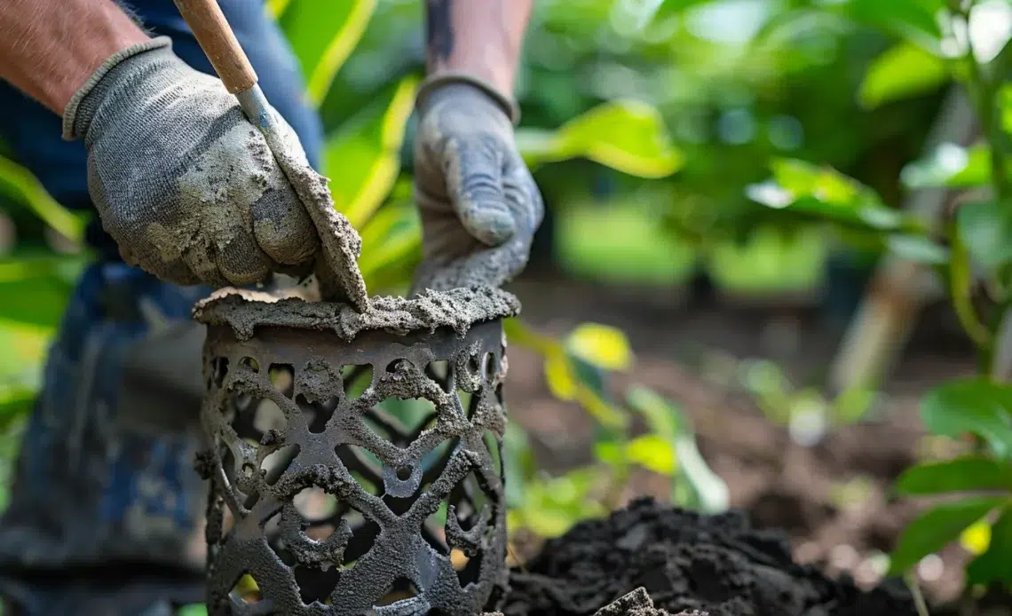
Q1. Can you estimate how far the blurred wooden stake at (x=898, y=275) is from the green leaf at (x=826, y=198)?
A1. 583 mm.

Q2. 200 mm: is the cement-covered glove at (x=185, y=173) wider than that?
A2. No.

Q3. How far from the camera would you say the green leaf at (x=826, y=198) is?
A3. 918 mm.

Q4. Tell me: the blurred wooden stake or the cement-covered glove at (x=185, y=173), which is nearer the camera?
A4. The cement-covered glove.

